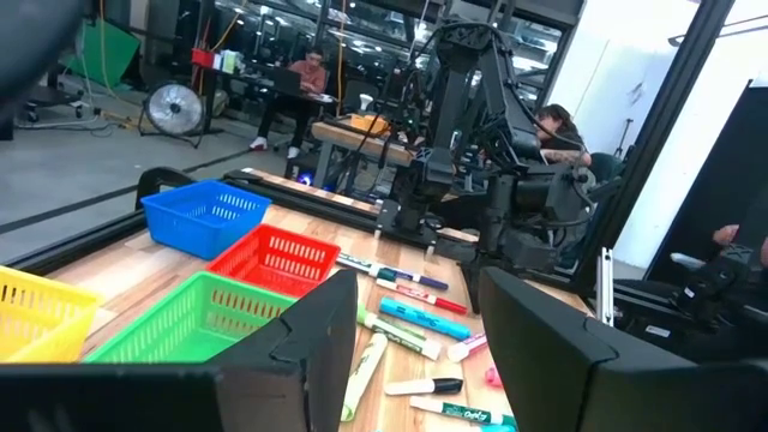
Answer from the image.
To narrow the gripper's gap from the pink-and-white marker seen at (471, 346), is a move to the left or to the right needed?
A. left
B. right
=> B
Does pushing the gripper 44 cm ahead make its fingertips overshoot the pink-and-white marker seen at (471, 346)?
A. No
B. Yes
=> B
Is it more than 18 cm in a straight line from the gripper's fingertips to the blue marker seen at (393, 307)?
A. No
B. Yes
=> B
